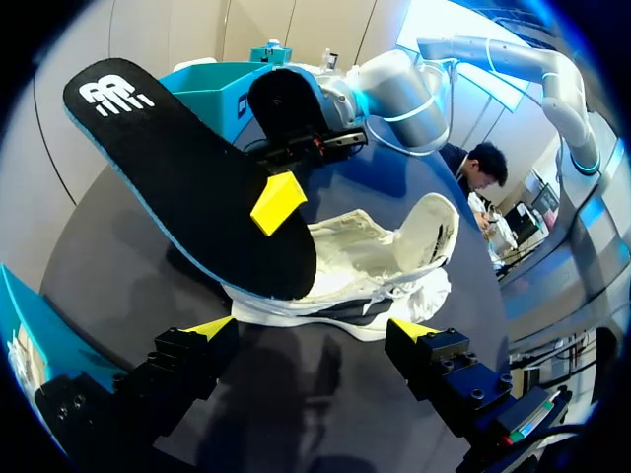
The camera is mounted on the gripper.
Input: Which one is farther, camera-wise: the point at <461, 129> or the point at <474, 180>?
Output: the point at <461, 129>
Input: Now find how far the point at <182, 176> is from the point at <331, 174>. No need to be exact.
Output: 34 cm
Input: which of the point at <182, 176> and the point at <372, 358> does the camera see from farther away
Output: the point at <372, 358>
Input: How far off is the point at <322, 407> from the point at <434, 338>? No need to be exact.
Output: 19 cm
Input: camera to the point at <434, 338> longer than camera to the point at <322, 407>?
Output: nope
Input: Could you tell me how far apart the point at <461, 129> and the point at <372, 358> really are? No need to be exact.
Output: 226 cm
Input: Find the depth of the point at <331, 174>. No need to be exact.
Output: 39 cm
